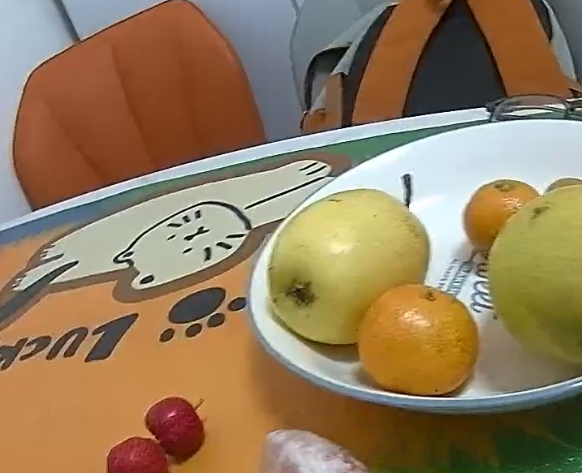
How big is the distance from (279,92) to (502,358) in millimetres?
1012

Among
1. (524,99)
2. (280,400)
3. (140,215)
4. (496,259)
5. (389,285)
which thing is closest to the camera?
(496,259)

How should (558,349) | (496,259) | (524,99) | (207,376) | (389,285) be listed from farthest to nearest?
(524,99)
(207,376)
(389,285)
(496,259)
(558,349)

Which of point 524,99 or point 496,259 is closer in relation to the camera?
point 496,259

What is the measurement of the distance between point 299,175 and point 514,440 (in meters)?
0.307

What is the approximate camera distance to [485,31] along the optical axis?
661mm

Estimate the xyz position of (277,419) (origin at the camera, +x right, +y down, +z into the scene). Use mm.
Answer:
(-6, 76, 245)

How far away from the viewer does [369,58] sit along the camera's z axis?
741mm

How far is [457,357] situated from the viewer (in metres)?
0.195

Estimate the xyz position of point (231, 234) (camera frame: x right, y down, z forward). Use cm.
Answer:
(-4.1, -0.2, 41.8)

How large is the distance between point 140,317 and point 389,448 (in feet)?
0.673

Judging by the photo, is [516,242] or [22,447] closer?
[516,242]

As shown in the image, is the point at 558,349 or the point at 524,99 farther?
the point at 524,99

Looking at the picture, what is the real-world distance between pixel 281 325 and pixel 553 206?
0.115 m

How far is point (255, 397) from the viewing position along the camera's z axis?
0.262 metres

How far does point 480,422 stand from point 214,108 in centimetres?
95.5

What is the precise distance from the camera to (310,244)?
0.231m

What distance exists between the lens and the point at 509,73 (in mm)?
629

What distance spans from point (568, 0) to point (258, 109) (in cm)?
67.0

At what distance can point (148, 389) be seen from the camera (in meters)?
0.298

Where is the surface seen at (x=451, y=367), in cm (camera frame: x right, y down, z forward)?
(5.4, 4.3, 19.4)

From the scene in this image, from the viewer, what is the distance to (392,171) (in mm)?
325

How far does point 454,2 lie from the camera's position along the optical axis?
0.713 meters
